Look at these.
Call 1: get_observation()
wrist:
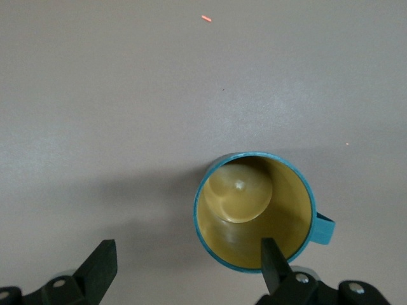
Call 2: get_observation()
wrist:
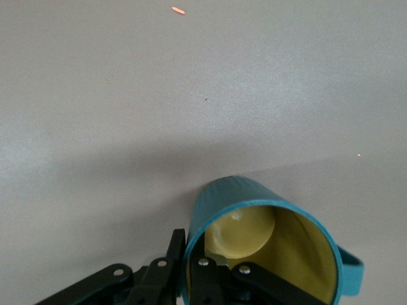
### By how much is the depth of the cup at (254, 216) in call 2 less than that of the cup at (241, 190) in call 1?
1.8 inches

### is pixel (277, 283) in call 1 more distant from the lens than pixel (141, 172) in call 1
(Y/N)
N

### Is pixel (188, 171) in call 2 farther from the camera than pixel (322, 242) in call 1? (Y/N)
Y

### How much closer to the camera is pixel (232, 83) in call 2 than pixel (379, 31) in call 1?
1.7 inches

